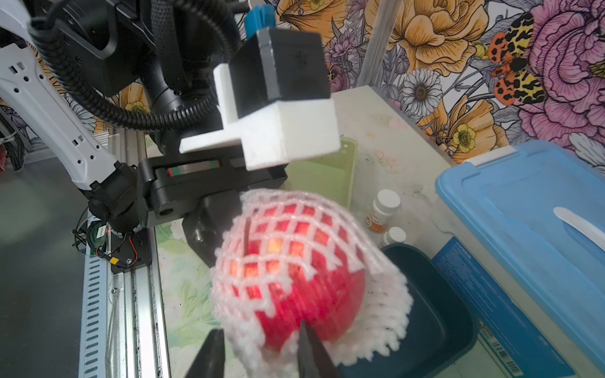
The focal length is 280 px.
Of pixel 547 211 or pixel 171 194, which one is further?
pixel 547 211

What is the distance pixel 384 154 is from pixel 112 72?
643 millimetres

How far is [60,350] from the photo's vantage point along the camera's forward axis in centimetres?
38.3

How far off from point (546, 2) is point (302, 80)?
658 millimetres

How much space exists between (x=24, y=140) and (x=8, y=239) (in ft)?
0.823

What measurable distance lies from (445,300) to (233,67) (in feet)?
1.637

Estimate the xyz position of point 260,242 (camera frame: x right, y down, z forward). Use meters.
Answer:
(-0.018, 0.021, 0.112)

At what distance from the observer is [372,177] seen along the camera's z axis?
67.8cm

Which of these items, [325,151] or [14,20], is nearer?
[325,151]

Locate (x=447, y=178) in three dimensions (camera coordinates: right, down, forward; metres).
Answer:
(0.209, -0.015, 0.445)

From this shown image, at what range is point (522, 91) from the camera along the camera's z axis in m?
0.612

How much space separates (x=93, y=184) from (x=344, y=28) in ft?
2.375

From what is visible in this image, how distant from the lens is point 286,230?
0.369 ft

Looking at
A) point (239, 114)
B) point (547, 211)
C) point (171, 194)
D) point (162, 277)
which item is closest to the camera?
point (239, 114)

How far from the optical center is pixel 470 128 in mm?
720

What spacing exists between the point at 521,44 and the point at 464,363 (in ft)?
1.797

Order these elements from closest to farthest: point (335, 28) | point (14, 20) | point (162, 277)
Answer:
1. point (14, 20)
2. point (162, 277)
3. point (335, 28)

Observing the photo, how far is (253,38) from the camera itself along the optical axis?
100 mm

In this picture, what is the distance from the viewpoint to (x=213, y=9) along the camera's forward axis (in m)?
0.095

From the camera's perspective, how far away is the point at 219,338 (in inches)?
3.33

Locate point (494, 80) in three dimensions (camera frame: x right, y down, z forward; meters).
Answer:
(0.398, -0.216, 0.649)

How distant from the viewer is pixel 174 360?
1.327 ft

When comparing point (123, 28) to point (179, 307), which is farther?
point (179, 307)
